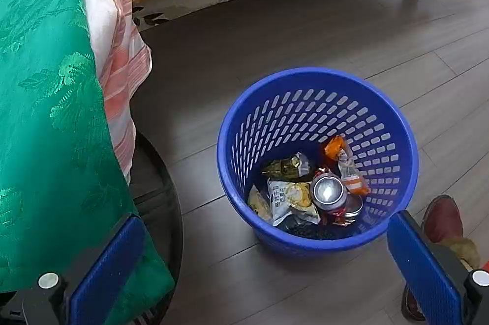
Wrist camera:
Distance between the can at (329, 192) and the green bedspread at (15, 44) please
0.464 metres
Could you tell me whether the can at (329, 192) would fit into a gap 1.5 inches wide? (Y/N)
N
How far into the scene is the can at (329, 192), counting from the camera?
0.484 metres
